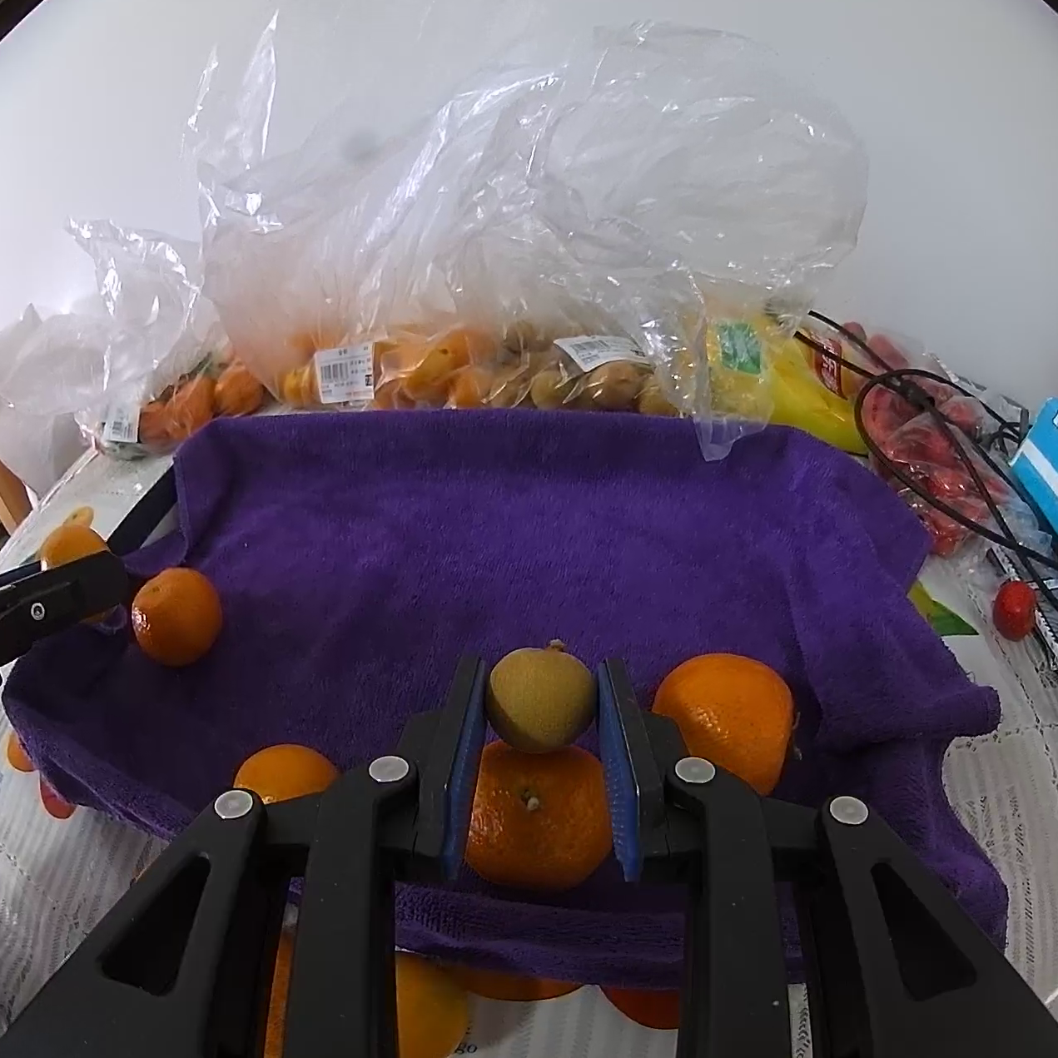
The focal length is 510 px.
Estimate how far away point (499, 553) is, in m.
0.209
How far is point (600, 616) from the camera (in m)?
0.184
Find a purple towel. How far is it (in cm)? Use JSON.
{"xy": [367, 552], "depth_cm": 21.3}
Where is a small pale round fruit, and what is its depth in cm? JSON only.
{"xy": [543, 691], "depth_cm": 10.5}
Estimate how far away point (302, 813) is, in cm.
6.8
